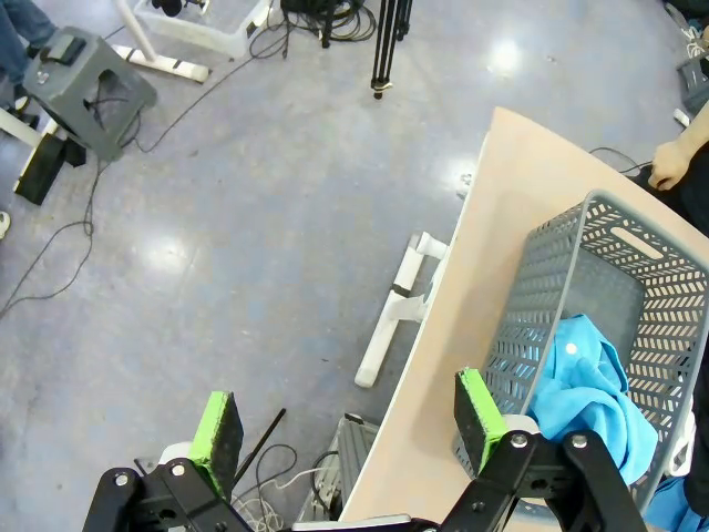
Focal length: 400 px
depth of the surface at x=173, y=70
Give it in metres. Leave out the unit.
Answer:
1.30
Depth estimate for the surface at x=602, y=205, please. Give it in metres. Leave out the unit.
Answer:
0.33
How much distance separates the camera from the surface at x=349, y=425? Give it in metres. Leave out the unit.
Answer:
1.18
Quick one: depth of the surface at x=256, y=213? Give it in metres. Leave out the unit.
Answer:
1.30
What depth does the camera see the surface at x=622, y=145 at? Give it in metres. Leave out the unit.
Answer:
1.43
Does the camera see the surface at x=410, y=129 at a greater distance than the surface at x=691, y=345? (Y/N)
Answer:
Y
